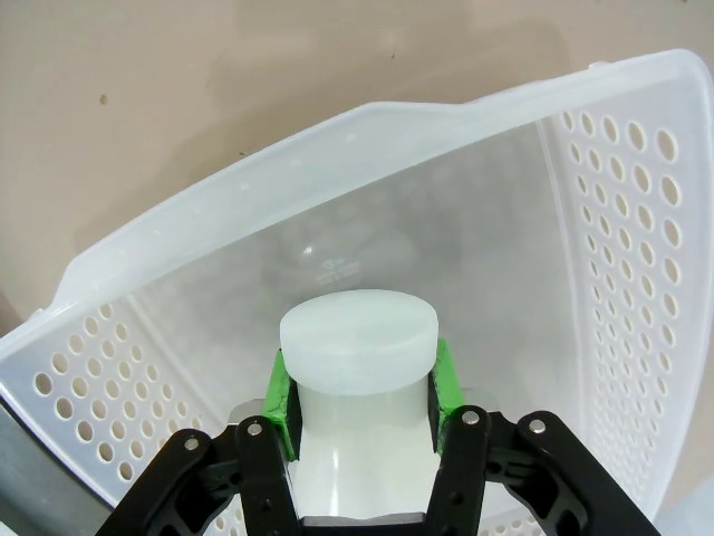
Please identify which of the spot at (x=211, y=484) and the spot at (x=126, y=141) is nearest the camera.
the spot at (x=211, y=484)

Which is the more faraway one, the spot at (x=150, y=197) or the spot at (x=646, y=240)?
the spot at (x=150, y=197)

what is distance of the spot at (x=293, y=288) to the camera
16.3 cm

What distance is the spot at (x=74, y=247) from the camera at?
15.2 cm

What depth does the camera see the spot at (x=87, y=264) at?
7.7 cm

